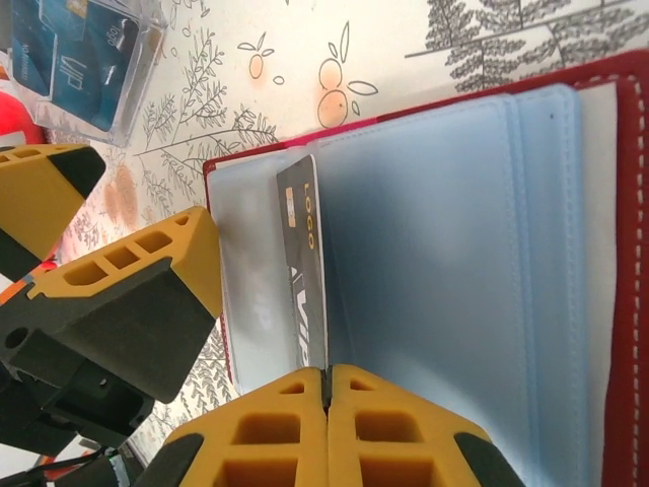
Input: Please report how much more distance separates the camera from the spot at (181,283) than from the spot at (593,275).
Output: roughly 0.058 meters
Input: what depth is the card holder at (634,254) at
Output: roughly 0.067 meters
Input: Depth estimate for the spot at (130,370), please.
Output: roughly 0.124 meters
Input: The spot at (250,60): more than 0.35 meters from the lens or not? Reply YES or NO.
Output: NO
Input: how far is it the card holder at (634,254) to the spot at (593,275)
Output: roughly 0.007 meters
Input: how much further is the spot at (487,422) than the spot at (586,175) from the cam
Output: roughly 0.020 meters
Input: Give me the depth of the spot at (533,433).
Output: roughly 0.083 meters
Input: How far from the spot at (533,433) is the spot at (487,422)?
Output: roughly 0.010 meters
